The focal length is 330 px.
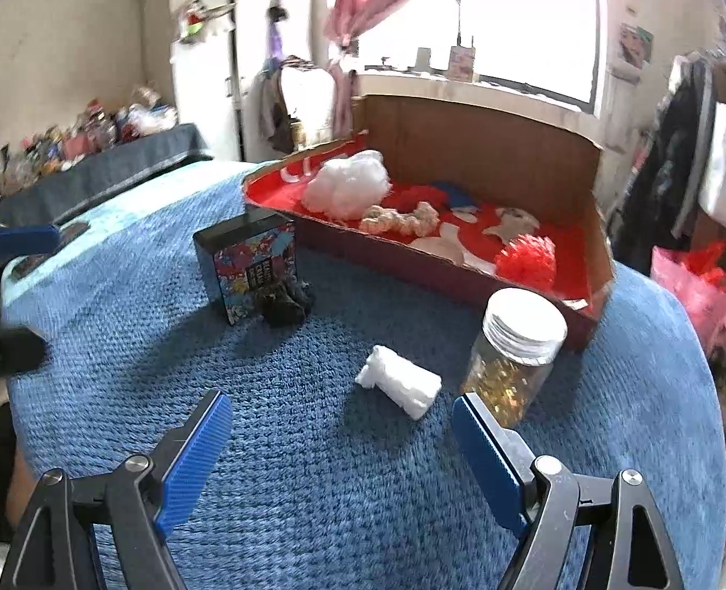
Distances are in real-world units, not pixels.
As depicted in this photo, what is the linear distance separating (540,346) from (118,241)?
0.468 metres

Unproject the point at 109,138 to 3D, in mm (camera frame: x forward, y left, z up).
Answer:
(1023, 1114, 727)

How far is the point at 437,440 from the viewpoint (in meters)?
0.171

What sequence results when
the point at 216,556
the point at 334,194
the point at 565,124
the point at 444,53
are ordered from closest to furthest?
1. the point at 216,556
2. the point at 334,194
3. the point at 565,124
4. the point at 444,53

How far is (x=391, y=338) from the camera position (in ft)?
0.767

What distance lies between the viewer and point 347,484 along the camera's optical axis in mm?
149

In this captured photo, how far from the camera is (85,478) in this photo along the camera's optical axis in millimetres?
52

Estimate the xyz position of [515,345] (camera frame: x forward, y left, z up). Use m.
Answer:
(0.137, -0.070, -0.022)

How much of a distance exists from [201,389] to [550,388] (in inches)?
9.37

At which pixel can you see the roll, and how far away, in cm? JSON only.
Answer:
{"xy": [403, 387], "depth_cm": 17.9}

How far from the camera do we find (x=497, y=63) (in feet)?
4.740

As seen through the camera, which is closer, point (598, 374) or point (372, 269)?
point (598, 374)

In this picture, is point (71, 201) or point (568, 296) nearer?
point (568, 296)

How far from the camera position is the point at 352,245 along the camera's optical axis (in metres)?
0.283

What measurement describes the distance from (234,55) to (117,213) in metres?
1.582

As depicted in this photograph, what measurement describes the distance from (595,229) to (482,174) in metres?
0.211

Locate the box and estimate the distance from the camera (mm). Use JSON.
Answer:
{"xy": [528, 145], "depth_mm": 372}

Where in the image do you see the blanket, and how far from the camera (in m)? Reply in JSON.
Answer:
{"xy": [321, 501], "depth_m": 0.140}

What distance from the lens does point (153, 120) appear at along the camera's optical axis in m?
1.138

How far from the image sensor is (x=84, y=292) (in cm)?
26.2
